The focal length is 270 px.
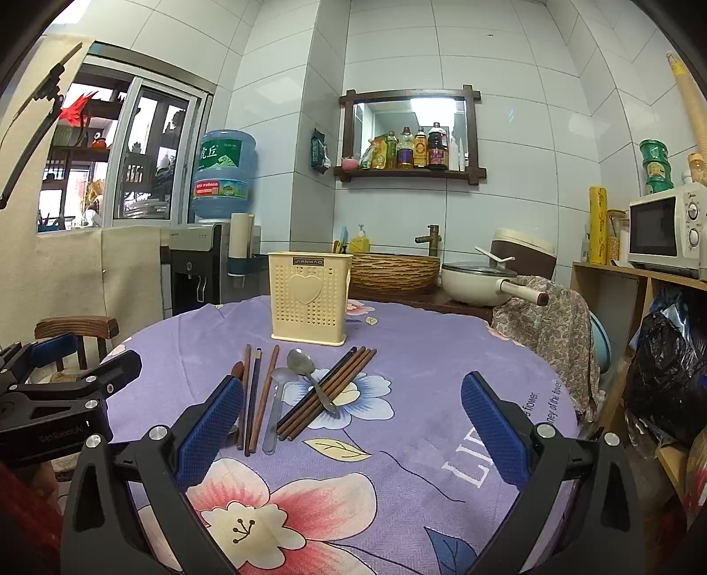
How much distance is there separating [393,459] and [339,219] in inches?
53.21

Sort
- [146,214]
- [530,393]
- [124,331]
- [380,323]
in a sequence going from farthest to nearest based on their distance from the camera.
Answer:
[146,214] > [124,331] > [380,323] > [530,393]

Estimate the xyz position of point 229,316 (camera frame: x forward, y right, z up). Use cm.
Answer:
(57.1, -28.1, -4.2)

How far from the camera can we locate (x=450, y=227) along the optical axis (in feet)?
4.025

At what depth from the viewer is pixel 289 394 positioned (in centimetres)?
29.7

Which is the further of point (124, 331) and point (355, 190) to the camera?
point (355, 190)

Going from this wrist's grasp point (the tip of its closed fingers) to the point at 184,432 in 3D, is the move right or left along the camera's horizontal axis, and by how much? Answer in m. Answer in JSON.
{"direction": "left", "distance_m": 0.053}

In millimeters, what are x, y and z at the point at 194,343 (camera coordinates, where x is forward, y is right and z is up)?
(410, -276, -79)

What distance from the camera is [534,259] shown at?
89.5 cm

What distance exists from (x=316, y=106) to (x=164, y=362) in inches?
50.14

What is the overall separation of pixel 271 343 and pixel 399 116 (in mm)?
1358

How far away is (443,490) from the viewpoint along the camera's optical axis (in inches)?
6.07

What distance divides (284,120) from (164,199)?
0.675 m

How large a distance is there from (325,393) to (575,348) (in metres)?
0.879

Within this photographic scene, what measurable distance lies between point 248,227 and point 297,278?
0.601 m

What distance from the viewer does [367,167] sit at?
1226mm

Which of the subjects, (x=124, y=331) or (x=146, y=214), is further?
(x=146, y=214)

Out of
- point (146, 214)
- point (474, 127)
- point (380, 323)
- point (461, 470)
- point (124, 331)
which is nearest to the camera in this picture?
point (461, 470)

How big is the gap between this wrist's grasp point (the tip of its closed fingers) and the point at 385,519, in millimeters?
110

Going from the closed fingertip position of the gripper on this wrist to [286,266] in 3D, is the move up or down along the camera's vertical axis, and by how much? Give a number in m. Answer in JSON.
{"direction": "up", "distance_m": 0.090}

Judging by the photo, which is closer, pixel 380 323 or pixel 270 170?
pixel 380 323

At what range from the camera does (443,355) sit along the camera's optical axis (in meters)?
0.411

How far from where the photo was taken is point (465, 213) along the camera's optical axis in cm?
118.9

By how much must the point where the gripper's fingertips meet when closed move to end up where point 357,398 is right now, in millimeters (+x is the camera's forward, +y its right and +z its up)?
(167, 3, -78)

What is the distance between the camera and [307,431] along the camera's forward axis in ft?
0.763

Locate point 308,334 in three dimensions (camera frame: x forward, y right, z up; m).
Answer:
(0.467, -0.078, -0.063)

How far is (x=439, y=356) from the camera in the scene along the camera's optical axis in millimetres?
412
